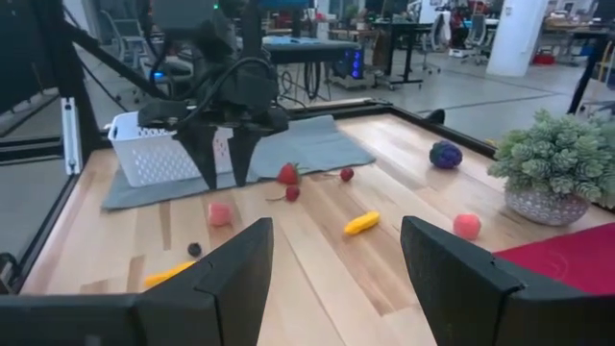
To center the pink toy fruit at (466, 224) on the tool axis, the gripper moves 18.3 cm to the right and 13.5 cm down.
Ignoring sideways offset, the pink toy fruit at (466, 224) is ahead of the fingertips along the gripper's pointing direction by 24.0 cm.
